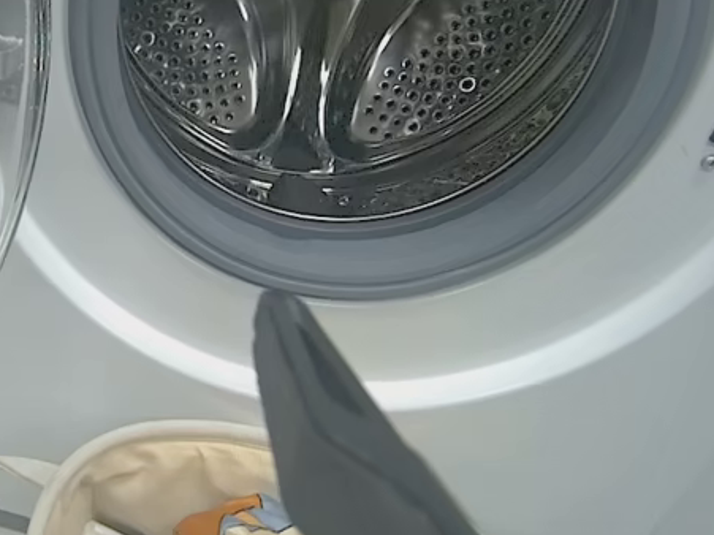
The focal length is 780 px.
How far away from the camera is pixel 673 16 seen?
0.445 meters

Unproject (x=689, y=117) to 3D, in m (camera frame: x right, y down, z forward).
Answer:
(0.174, -0.081, 0.482)

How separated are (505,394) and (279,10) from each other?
1.470 ft

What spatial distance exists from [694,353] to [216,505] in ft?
1.056

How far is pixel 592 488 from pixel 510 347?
0.126 m

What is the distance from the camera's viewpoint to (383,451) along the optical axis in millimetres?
77

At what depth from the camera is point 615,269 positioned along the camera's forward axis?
53.5cm

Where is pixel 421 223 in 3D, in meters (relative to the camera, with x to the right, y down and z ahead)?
(0.041, -0.028, 0.546)

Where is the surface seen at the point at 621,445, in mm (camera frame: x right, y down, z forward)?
(168, 118, 590)

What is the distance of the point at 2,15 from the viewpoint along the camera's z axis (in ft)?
0.890

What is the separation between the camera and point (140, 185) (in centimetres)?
49.1

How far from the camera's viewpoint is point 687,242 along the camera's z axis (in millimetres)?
523

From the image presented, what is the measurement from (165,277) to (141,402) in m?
0.101

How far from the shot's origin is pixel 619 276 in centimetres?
53.6

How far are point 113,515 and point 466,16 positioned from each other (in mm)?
563

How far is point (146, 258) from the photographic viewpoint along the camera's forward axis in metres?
0.521

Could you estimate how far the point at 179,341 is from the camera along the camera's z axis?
0.555 m

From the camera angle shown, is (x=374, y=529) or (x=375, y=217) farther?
(x=375, y=217)

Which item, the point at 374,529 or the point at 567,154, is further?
the point at 567,154

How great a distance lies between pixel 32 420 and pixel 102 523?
0.312 ft
